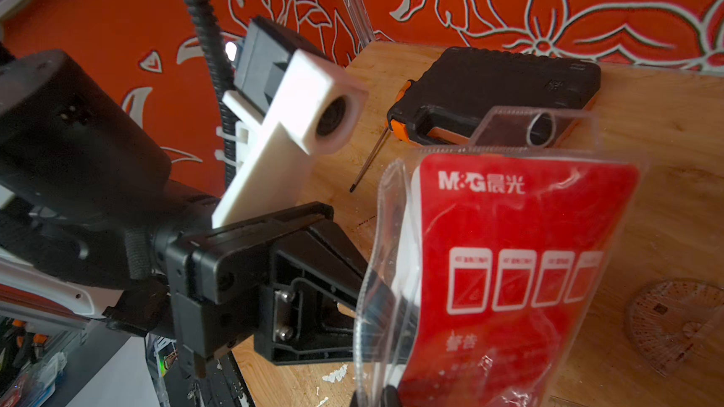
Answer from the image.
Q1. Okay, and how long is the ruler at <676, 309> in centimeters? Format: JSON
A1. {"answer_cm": 9.0}

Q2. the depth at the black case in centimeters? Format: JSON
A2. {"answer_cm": 45.7}

